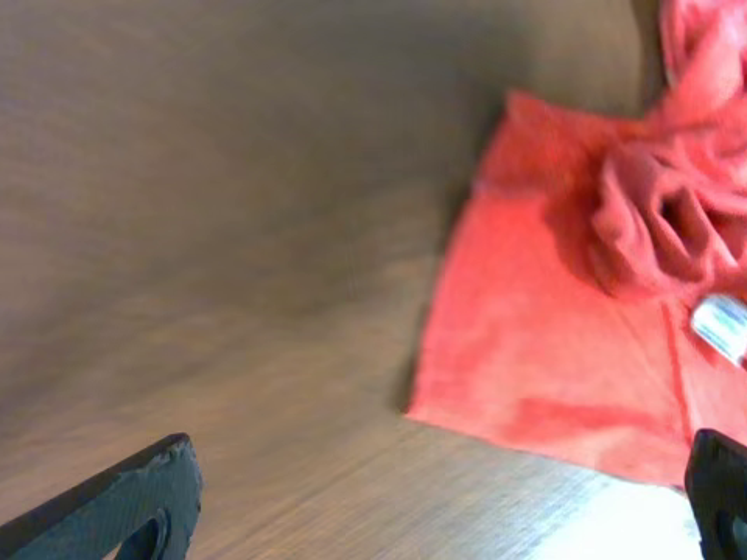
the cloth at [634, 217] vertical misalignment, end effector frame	Down by 0.021 meters
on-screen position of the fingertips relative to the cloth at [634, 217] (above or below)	Below
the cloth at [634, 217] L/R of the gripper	Right
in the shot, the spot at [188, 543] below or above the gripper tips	Below
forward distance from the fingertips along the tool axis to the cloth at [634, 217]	0.201 meters
